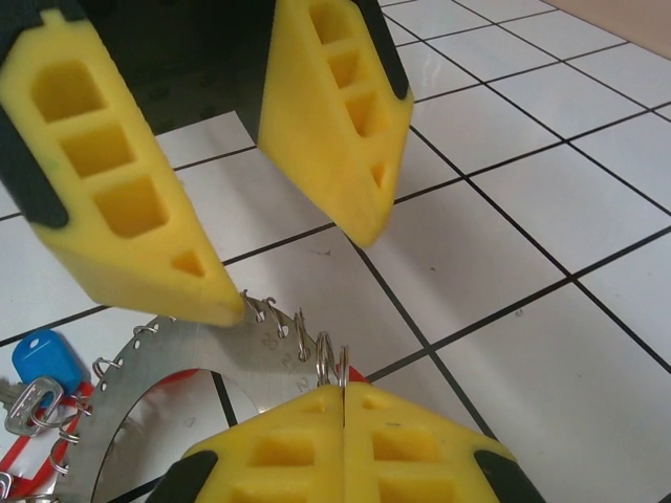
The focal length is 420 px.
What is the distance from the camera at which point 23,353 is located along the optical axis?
7.93 inches

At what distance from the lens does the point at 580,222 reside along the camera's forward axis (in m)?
0.266

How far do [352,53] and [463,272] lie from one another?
0.546ft

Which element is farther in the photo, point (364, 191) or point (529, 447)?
point (529, 447)

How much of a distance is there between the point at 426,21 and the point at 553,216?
1.038 feet

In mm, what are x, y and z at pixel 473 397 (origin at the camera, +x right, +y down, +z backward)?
(65, 66, -193)

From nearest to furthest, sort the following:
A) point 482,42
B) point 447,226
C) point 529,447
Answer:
point 529,447
point 447,226
point 482,42

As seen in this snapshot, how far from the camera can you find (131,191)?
0.254 ft

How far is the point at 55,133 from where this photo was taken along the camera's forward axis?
71mm

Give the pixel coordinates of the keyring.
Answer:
(157,362)

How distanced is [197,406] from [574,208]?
25.9cm

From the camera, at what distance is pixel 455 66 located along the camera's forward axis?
40.0 centimetres

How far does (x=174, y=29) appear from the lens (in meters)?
0.111

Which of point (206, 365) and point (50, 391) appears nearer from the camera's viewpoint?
point (206, 365)

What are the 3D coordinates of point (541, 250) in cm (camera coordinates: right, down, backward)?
(12.5, -0.3, -25.1)

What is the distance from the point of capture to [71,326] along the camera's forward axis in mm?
215

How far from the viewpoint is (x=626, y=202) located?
27.8 centimetres

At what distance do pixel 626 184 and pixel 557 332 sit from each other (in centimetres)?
15.0
